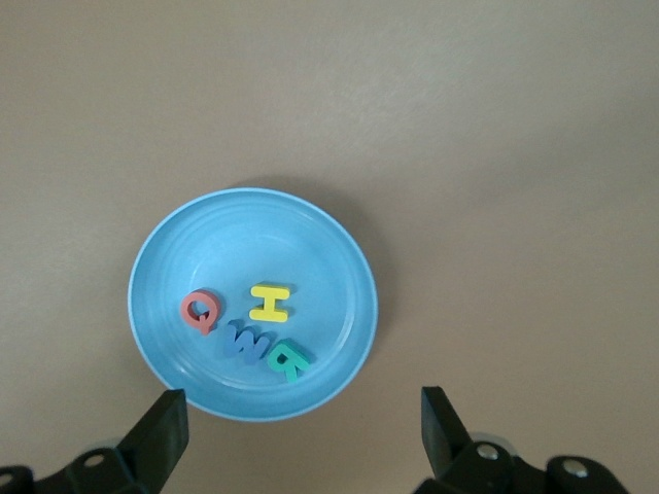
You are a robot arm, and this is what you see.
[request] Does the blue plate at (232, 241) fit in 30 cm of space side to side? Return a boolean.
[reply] true
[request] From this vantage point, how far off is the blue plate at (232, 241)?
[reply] Its depth is about 32.4 cm.
